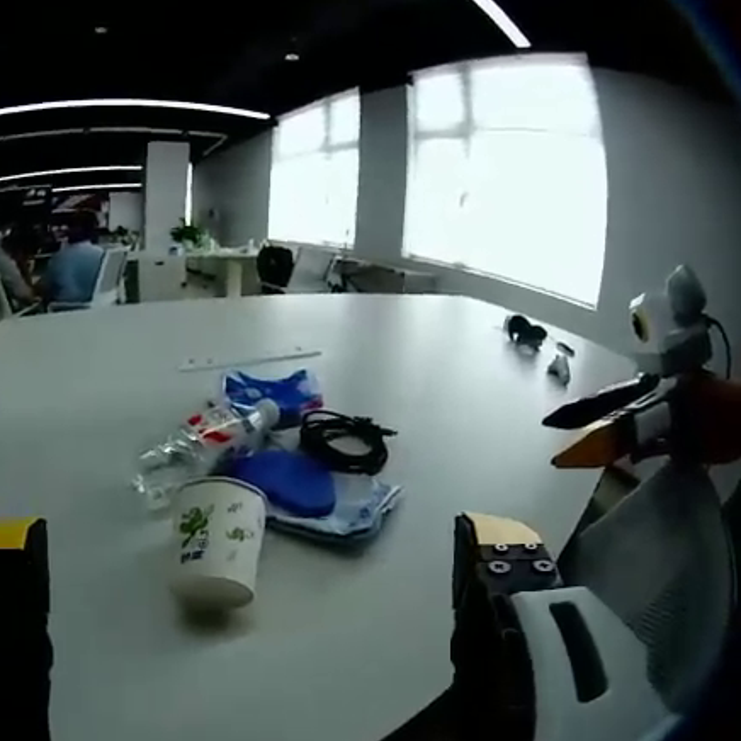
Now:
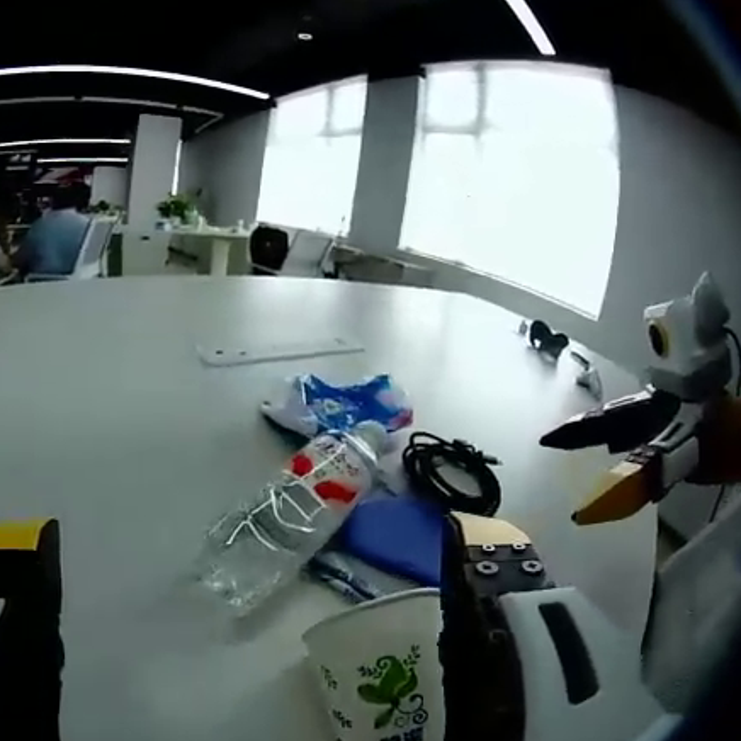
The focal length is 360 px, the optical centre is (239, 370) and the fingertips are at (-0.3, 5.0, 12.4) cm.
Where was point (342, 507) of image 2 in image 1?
[218, 445]
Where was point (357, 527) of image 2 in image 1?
[244, 467]
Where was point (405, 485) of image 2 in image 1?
[297, 445]
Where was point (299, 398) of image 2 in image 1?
[222, 386]
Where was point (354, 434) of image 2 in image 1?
[254, 408]
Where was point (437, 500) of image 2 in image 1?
[328, 457]
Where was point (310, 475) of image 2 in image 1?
[197, 425]
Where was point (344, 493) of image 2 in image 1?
[220, 437]
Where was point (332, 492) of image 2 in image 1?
[213, 436]
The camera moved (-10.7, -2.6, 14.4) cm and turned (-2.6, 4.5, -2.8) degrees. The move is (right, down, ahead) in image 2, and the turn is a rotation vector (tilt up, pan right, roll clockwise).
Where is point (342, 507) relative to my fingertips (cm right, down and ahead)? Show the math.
In image 1: (218, 445)
Lens distortion: small
With the camera's turn undone = (218, 445) rotated by (2.6, -4.5, 2.8) degrees = (186, 427)
Disparity in x = 186 - 342 = -156 px
Pixels from centre = 186 - 239 = -53 px
Depth = (focal length * move right - pixels from centre * move ahead) / disparity = (360 * (-10.7) - (-53) * 14.4) / (-156) = (-3852 - (-763.2)) / (-156) = -3088.8 / (-156) = 19.8 cm
Right of the camera ≈ 6.2 cm
Down from the camera ≈ 8.1 cm
Offset = (right, down, depth) - fingertips = (6.2, 8.1, 19.8) - (-0.3, 5.0, 12.4) = (6.5, 3.1, 7.4) cm
Between the fingers? no
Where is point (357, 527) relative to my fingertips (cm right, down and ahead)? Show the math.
In image 1: (244, 467)
Lens distortion: too large to triangulate
Depth ≈ 21.9 cm
Right of the camera ≈ 8.1 cm
Down from the camera ≈ 10.7 cm
Offset = (right, down, depth) - fingertips = (8.1, 10.7, 21.9) - (-0.3, 5.0, 12.4) = (8.4, 5.7, 9.5) cm
Between the fingers? no
